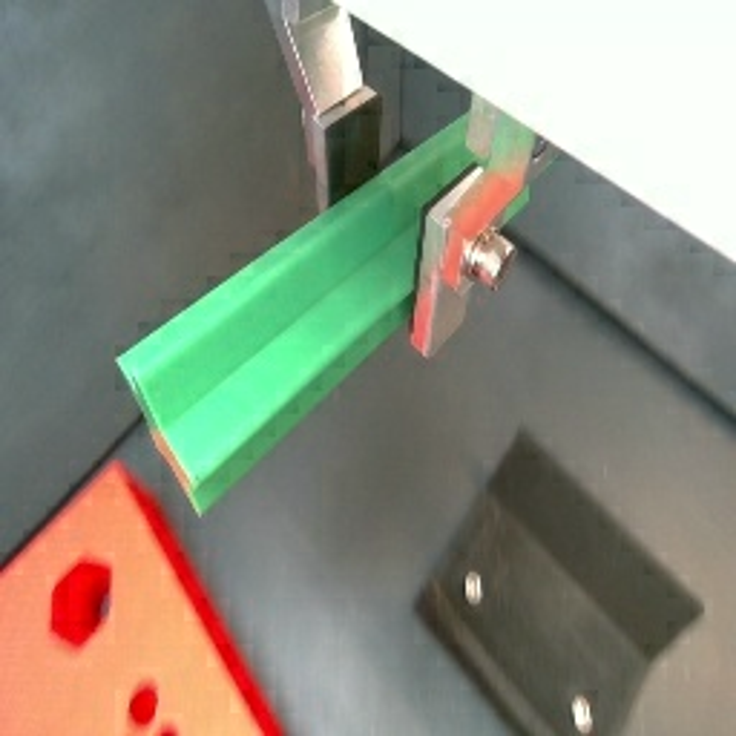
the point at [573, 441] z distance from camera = 318 mm
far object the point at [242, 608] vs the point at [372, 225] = the point at [242, 608]
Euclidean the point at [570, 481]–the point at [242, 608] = 212 mm
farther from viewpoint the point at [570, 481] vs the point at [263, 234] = the point at [263, 234]
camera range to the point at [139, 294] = 317 mm
